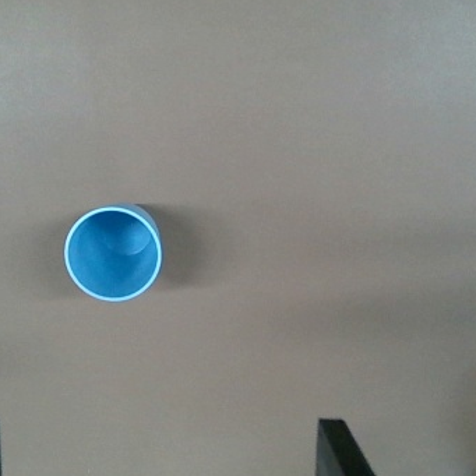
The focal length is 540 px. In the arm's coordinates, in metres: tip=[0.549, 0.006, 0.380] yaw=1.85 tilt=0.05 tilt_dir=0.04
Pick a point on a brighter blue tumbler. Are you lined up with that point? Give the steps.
Brighter blue tumbler: at (113, 246)
Going straight down, the gripper lands at: (188, 232)
Gap right in the image ≈ -0.075 m
Gap up in the image ≈ -0.012 m
Image right, in the arm's axes = (cos(yaw), sin(yaw)) = (cos(1.85), sin(1.85)) = (-0.276, 0.961)
Image up, in the arm's axes = (-sin(yaw), cos(yaw)) = (-0.961, -0.276)
Move = gap right * image right + gap up * image up = -0.075 * (-0.276, 0.961) + (-0.012) * (-0.961, -0.276) = (0.032, -0.069) m
Target = tip + move = (0.549, 0.006) + (0.032, -0.069) = (0.581, -0.063) m
Length of the move = sqrt(0.032^2 + (-0.069)^2) = 0.076 m
Lined up (within 0.02 m)? 0.076 >= 0.02, so no
